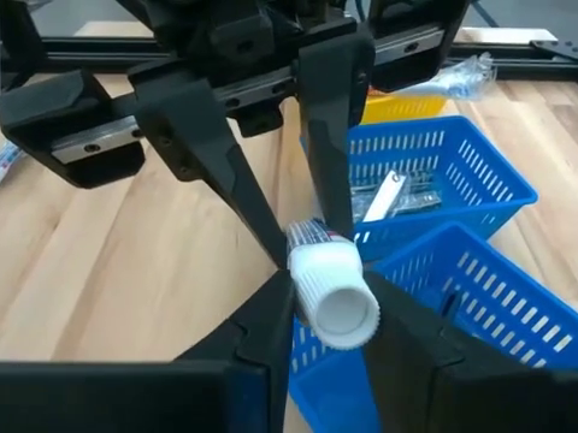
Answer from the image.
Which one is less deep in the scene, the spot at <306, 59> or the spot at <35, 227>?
spot at <306, 59>
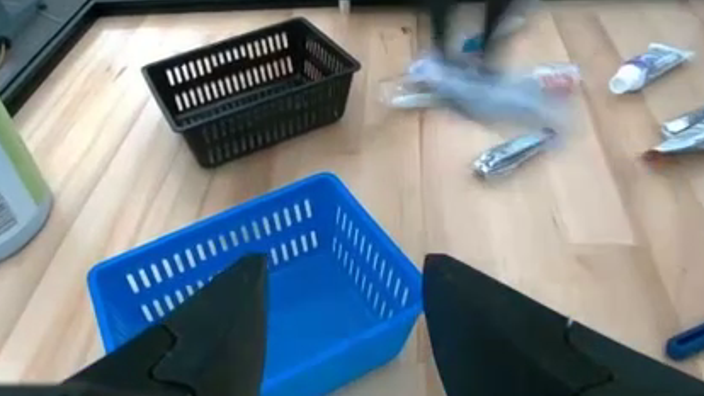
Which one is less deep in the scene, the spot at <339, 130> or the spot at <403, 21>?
spot at <339, 130>
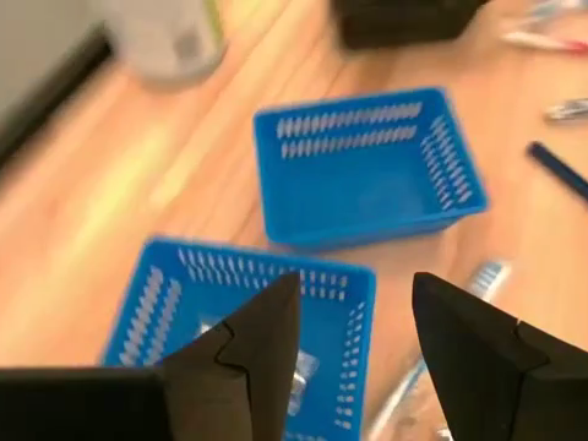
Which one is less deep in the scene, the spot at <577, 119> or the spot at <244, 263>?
spot at <244, 263>
